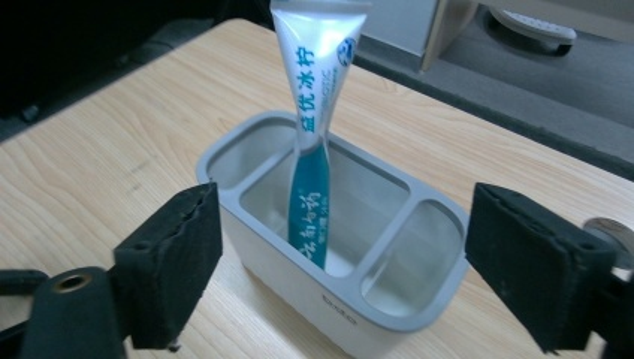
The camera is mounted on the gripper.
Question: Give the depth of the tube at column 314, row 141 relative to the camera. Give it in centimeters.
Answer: 16.0

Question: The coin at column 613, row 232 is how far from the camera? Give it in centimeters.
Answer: 28.7

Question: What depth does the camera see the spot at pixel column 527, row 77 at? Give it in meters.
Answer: 1.379

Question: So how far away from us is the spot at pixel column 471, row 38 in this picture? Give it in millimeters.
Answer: 1562

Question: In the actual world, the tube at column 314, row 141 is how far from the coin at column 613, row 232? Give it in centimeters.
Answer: 30.2

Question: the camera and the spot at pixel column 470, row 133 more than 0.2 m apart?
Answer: yes

